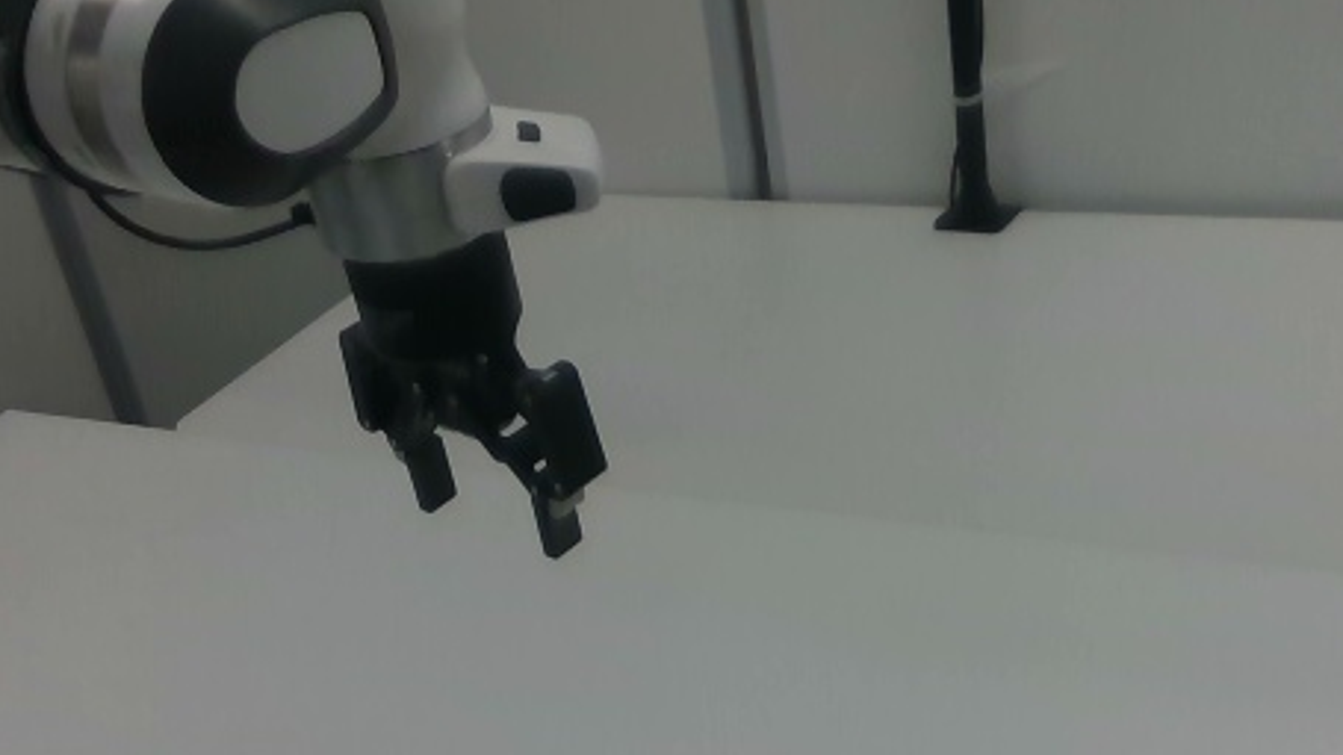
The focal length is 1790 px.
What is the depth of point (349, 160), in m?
0.757
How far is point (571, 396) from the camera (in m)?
0.828
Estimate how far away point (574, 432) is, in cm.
83.3
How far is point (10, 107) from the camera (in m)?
0.709
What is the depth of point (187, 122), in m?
0.662
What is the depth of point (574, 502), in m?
0.870
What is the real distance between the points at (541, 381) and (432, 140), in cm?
11.9
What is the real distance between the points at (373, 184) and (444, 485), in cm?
21.2
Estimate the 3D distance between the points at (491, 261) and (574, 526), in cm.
13.9
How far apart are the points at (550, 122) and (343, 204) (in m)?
0.104
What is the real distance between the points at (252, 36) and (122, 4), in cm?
5.2
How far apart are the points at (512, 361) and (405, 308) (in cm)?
5.9
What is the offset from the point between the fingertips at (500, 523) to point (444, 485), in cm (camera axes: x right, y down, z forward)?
-3.2, -2.1, 2.2
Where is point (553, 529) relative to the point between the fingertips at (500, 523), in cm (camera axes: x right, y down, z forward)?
3.1, 0.4, -4.2
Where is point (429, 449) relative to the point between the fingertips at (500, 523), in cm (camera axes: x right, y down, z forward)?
-3.7, -3.8, 0.7
